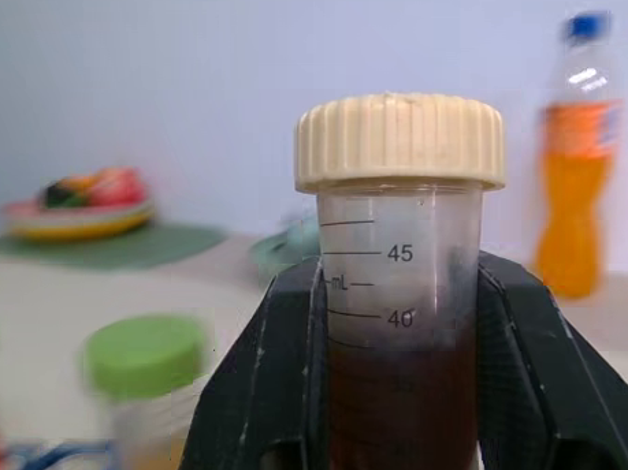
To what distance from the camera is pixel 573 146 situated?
0.45 m

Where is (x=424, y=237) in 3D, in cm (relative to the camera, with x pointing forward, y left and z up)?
(7.8, -1.6, 0.0)

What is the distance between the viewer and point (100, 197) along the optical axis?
0.79 m

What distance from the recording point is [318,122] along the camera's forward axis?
3.13 inches

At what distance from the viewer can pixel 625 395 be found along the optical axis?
0.06 meters

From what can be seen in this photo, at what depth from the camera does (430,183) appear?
0.08 meters

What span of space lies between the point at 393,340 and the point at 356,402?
0.038 feet

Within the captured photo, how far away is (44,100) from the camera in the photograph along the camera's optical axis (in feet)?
2.94

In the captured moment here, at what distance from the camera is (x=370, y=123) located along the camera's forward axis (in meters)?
0.07

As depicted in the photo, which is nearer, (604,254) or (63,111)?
(604,254)

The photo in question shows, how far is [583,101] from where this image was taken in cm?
45.1

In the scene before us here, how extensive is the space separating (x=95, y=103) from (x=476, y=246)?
0.88 metres

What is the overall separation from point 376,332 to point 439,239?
1.7 cm

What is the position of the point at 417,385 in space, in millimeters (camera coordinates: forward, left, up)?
(80, -16, -23)

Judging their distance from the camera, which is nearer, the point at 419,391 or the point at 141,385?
the point at 419,391

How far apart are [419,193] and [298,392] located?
33 mm

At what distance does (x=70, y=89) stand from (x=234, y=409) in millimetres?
923

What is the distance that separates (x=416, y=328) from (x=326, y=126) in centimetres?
3.3

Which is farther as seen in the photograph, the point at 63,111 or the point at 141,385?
the point at 63,111

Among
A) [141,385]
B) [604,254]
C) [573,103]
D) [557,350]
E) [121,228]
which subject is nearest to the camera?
[557,350]

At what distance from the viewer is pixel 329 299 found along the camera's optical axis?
8.7cm

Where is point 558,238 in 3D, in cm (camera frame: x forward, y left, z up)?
(47.5, -22.1, -0.3)

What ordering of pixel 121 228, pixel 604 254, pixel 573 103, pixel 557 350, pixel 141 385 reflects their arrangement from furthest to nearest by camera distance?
pixel 121 228 → pixel 604 254 → pixel 573 103 → pixel 141 385 → pixel 557 350
